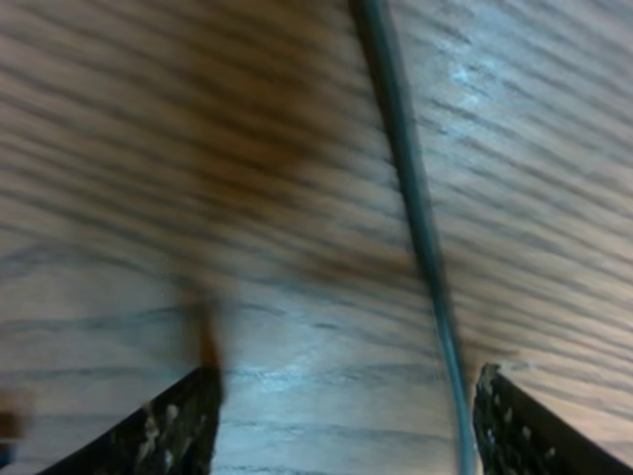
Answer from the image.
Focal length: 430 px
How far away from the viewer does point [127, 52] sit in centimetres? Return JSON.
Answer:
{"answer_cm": 7.4}
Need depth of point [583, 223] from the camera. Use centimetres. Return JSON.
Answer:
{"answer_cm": 8.5}
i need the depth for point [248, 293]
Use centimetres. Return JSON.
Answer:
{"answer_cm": 9.0}
